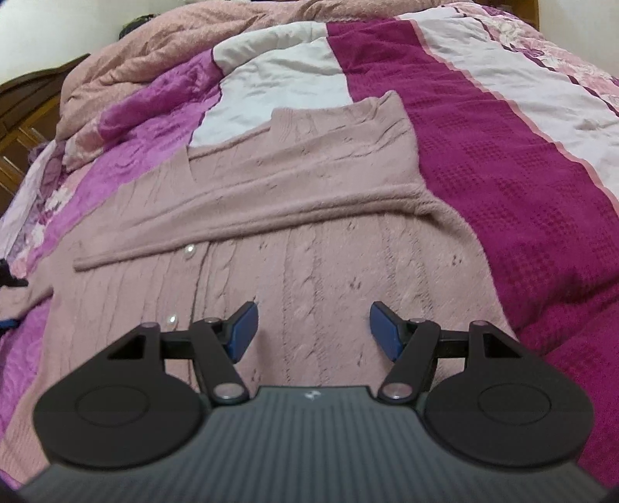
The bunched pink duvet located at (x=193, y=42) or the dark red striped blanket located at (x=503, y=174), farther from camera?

The bunched pink duvet, I'd say.

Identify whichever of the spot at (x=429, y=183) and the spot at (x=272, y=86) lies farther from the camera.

The more distant is the spot at (x=272, y=86).

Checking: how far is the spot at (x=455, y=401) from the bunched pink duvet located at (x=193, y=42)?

92.6 cm

